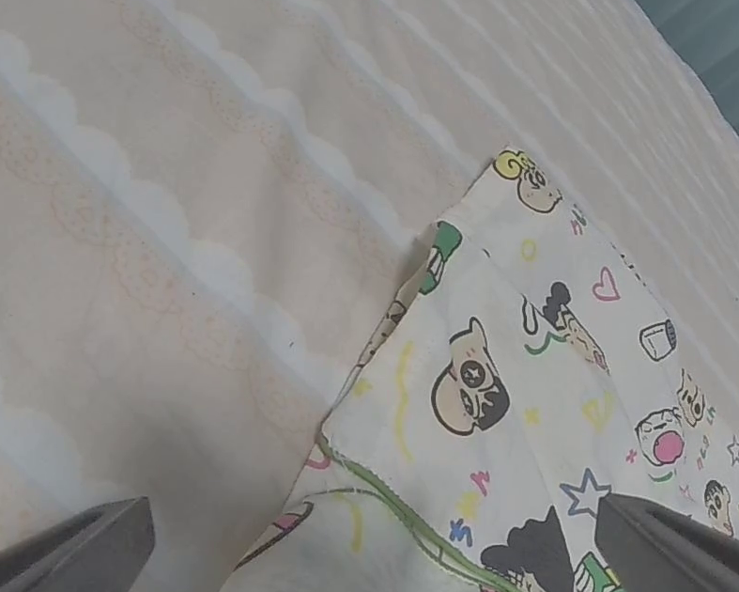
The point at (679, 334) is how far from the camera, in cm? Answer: I'd say 34.2 cm.
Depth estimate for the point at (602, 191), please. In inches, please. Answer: Somewhere near 13.9 in.
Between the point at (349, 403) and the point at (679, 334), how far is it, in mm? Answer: Best guess: 307 mm.
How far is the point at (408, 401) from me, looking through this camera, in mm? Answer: About 175 mm from the camera.
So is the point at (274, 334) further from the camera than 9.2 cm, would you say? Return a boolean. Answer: True
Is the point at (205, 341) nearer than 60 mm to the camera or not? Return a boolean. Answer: False
